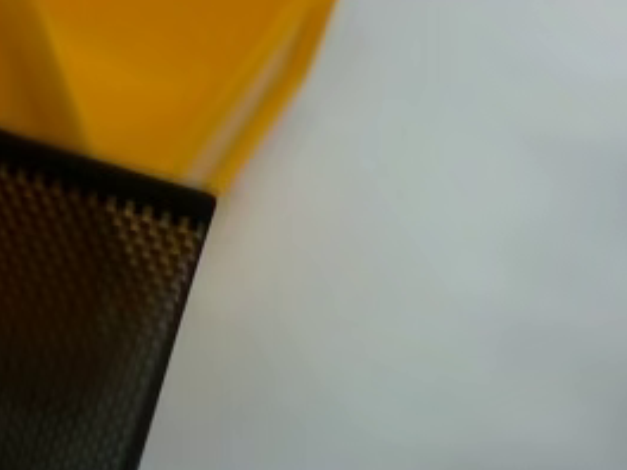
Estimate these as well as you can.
Pixel (236, 157) is how far from the camera? Roughly 37.0 centimeters from the viewpoint.
Estimate the distance from the camera to pixel (229, 421). Depth: 35.3 centimeters.
Check whether the distance from the camera to pixel (155, 86) exceeds 20 centimeters. Yes
